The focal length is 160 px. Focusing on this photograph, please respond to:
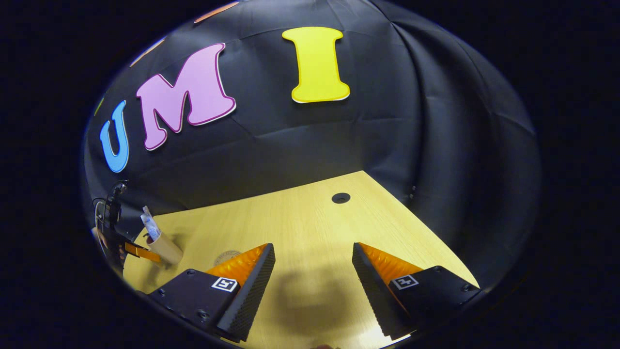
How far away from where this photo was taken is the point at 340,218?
1.180 feet

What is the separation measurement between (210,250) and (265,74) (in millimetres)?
548

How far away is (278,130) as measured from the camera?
0.416 m

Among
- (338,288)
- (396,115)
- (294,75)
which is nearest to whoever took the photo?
(338,288)

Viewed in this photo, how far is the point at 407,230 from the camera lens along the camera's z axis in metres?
0.268

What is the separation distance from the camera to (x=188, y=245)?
325mm

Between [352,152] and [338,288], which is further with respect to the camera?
[352,152]

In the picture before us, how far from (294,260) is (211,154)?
0.404 m

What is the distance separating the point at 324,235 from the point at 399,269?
0.828ft

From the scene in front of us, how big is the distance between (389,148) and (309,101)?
1.087 ft

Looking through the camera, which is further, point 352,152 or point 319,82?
point 352,152

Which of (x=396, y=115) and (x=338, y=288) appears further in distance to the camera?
(x=396, y=115)

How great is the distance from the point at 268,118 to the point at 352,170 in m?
0.352

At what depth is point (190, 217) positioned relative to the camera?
46.7 cm

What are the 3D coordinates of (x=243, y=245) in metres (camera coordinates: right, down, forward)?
(-0.163, 0.186, 0.323)

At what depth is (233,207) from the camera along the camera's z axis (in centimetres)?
50.3

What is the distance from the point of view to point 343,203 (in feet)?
1.357

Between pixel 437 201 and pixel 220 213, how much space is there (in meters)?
0.787

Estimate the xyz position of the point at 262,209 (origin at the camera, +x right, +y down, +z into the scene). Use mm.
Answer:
(-151, 109, 462)

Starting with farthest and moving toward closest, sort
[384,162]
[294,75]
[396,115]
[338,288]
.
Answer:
[384,162]
[396,115]
[294,75]
[338,288]

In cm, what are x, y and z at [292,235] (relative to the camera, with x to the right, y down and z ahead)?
(-4.1, 14.9, 33.6)

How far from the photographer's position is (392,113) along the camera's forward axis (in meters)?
0.421

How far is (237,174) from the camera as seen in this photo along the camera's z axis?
1.549 ft
